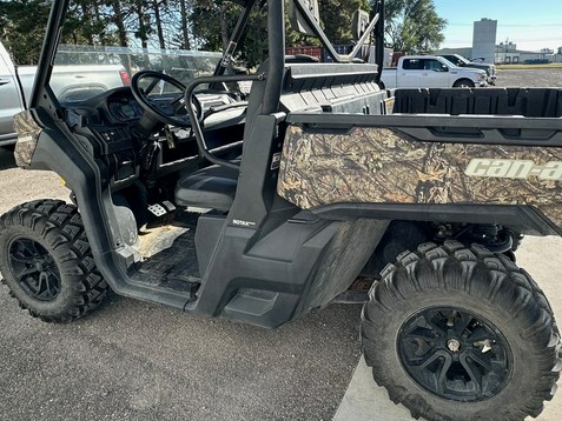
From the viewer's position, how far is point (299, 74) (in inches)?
75.1

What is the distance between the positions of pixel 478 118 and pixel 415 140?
25cm

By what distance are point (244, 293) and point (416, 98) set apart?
215cm

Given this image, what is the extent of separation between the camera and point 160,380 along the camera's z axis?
2.37 meters

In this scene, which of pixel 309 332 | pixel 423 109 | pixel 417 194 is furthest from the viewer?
pixel 423 109

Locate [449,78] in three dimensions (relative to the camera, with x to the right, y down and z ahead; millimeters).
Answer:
(6651, -5211, 14486)

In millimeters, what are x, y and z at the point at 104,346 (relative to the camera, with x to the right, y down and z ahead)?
(-1024, 799, 2685)

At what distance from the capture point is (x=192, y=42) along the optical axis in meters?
4.67

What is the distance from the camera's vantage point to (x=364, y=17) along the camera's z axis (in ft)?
9.05

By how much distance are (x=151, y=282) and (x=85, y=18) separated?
4683mm

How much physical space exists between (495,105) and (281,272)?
213 centimetres

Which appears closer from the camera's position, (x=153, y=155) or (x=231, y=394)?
(x=231, y=394)

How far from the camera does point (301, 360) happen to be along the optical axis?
7.79 ft

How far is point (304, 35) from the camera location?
1971 mm

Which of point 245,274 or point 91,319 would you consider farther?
point 91,319

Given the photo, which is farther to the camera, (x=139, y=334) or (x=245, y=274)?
(x=139, y=334)

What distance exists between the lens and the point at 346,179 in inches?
65.3

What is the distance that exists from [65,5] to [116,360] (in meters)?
2.03

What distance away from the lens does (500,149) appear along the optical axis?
137 centimetres

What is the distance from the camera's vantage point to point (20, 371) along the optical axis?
2570 mm

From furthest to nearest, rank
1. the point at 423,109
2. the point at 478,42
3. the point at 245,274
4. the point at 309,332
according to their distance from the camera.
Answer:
the point at 478,42
the point at 423,109
the point at 309,332
the point at 245,274

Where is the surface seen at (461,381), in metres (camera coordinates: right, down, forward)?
(0.86, 0.80, 1.85)

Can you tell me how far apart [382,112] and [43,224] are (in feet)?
7.66
